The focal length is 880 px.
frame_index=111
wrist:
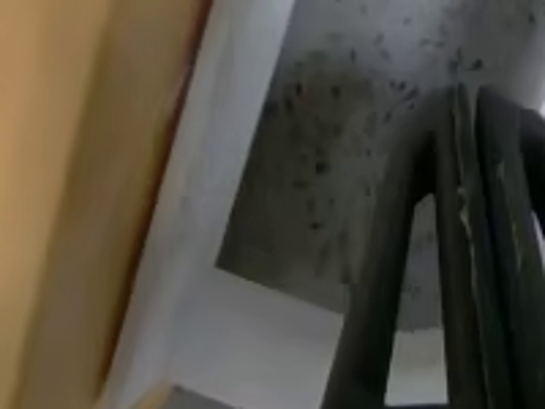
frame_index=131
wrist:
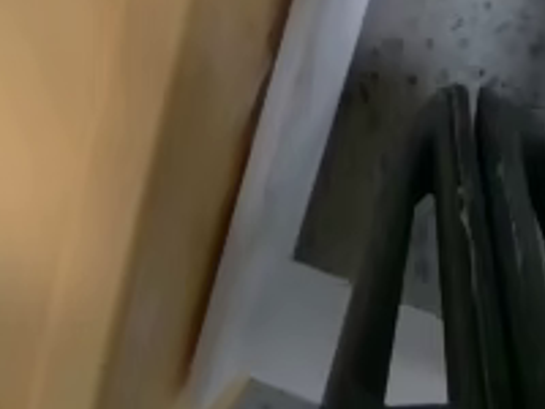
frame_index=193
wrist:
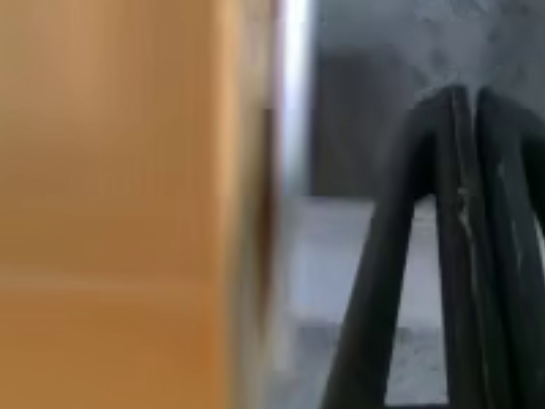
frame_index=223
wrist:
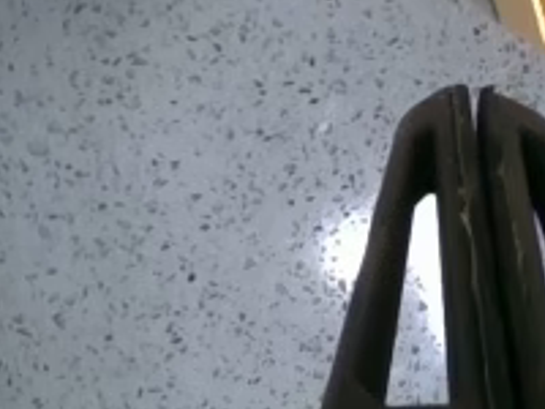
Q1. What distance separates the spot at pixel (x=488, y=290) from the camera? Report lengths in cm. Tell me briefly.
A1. Estimated at 8.9 cm.

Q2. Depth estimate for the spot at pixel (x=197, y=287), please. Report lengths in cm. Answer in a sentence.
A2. Its depth is about 33.4 cm.

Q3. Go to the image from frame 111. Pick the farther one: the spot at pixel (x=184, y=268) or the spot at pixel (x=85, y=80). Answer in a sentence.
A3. The spot at pixel (x=184, y=268) is the more distant one.

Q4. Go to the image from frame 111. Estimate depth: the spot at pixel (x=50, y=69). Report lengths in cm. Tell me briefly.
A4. Looks like 9.7 cm.

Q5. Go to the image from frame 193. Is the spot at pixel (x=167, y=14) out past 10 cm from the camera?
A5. Yep.

